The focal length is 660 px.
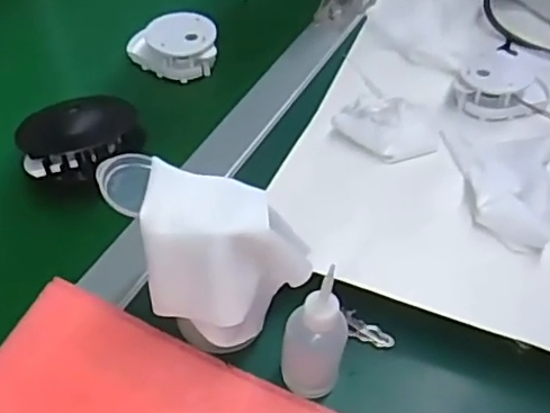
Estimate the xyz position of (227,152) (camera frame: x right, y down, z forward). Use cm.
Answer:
(-4.0, -4.3, 56.6)

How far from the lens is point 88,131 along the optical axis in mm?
523

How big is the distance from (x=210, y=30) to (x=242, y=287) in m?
0.319

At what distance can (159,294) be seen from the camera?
0.380m

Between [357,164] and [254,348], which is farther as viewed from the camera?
[357,164]

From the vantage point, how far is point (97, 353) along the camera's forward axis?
0.418 meters

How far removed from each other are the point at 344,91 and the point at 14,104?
0.466m

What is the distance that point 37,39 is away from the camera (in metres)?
0.875

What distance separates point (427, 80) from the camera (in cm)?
62.1

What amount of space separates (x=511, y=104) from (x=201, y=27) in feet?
0.925

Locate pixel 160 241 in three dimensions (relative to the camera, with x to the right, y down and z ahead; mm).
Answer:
(-62, 20, 358)

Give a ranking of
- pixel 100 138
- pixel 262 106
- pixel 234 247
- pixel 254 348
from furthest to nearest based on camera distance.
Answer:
pixel 262 106
pixel 100 138
pixel 254 348
pixel 234 247

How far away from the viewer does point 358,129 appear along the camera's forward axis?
550 mm

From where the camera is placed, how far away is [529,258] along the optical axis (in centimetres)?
45.8

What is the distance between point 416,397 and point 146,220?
240 mm

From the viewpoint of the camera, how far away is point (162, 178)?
0.373 metres

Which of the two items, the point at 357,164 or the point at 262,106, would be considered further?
the point at 262,106

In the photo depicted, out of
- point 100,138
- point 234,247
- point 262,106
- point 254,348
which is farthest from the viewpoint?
point 262,106

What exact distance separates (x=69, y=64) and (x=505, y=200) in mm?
657

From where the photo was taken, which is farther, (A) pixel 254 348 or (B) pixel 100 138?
(B) pixel 100 138

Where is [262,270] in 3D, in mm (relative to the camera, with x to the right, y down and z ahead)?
(-7, 38, 384)

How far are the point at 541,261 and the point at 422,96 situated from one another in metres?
0.208

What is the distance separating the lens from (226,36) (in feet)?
3.430
